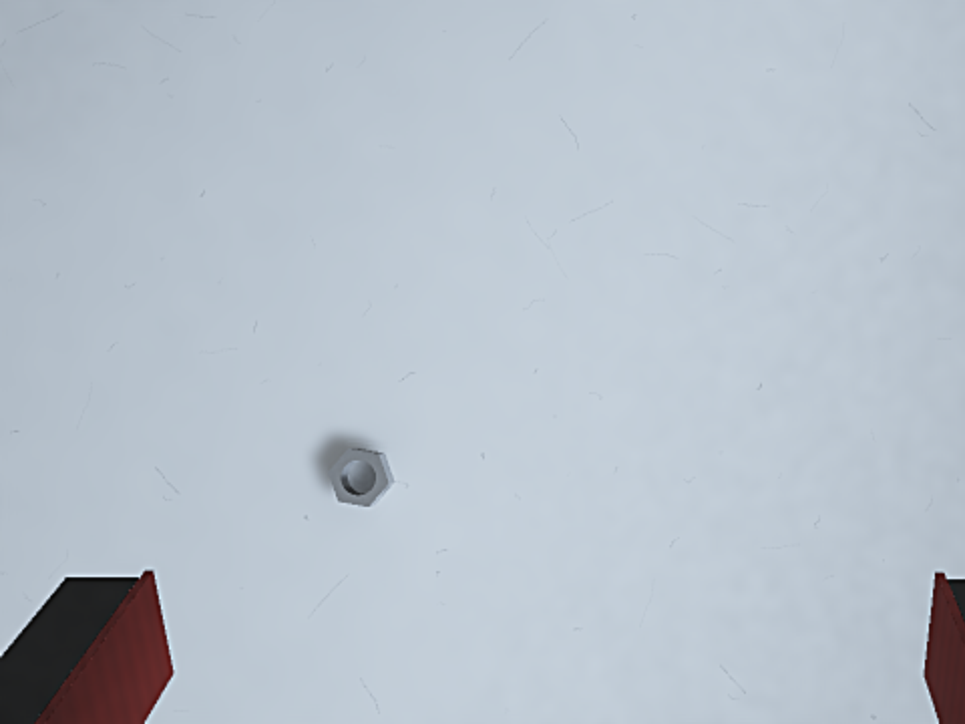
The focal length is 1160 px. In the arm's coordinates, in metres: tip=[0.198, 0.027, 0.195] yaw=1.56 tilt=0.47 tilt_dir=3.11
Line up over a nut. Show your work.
Nut: at (344, 467)
Spot straight below the gripper: (612, 490)
Gap right in the picture ≈ -0.079 m
Gap up in the picture ≈ 0.007 m
Picture right, in the arm's axes = (cos(yaw), sin(yaw)) = (cos(1.56), sin(1.56)) = (0.011, 1.000)
Picture up, in the arm's axes = (-sin(yaw), cos(yaw)) = (-1.000, 0.011)
Move = gap right · picture right + gap up · picture up = -0.079 · (0.011, 1.000) + 0.007 · (-1.000, 0.011) = (-0.008, -0.079) m
Goal = tip + move = (0.198, 0.027) + (-0.008, -0.079) = (0.190, -0.052) m
Length of the move = √((-0.008)² + (-0.079)²) = 0.079 m
Lined up to begin with (within 0.02 m)? 0.079 ≥ 0.02, so no
